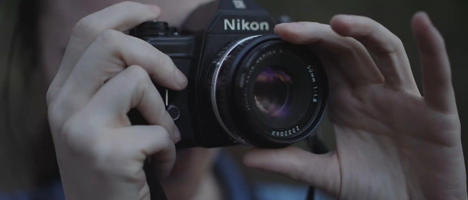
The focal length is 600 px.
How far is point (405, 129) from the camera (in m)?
0.335
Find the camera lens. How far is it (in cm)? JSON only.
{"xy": [267, 91], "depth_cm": 33.7}
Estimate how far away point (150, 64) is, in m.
0.311
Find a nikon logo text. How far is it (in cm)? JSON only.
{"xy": [245, 25], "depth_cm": 34.2}
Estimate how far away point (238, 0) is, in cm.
34.7
